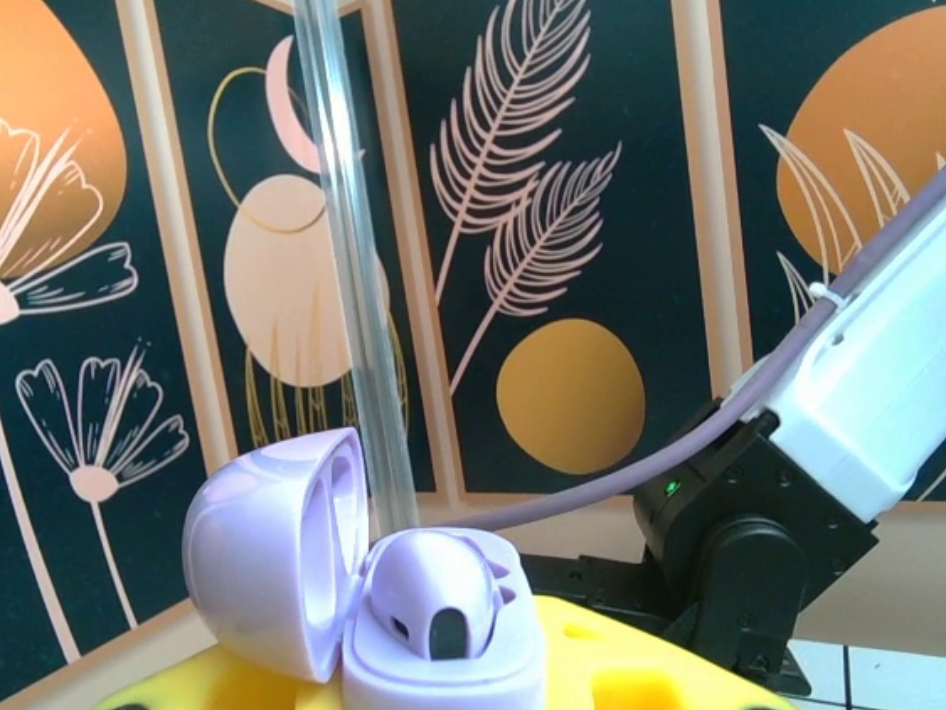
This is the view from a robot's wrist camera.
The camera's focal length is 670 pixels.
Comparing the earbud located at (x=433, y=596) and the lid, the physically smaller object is the earbud.
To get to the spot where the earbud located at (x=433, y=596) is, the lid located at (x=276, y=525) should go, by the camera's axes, 1.5 centimeters to the right, 0.7 centimeters down and 0.1 centimeters back.
